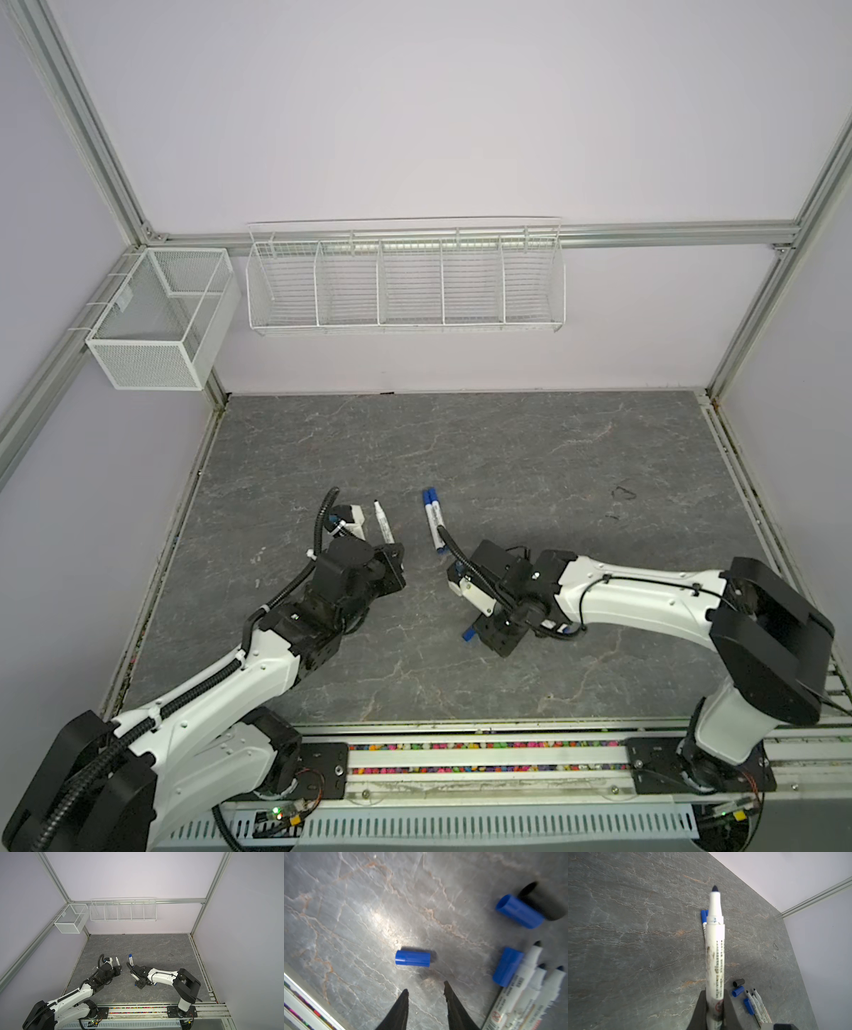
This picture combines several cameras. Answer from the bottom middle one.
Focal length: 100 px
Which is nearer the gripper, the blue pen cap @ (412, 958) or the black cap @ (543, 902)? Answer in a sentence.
That would be the blue pen cap.
